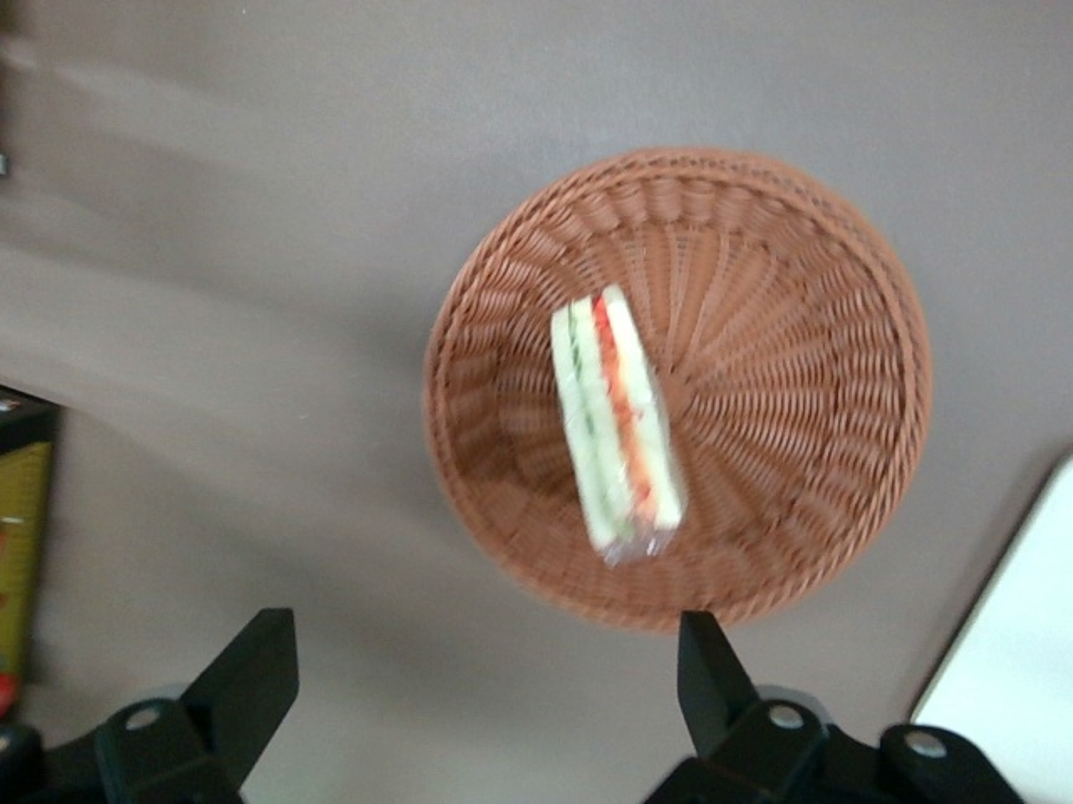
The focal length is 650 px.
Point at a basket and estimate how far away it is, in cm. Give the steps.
Location: (805, 335)
Opposite edges: (426, 390), (929, 390)
Span in pixels = 929 - 426 = 503 px
True span ~ 28.8 cm
Distance from the camera = focal length * true span / span in pixels = 650 * 28.8 / 503 = 37.2 cm
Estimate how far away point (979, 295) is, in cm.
40.4
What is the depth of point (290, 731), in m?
0.52
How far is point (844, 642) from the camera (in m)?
0.47
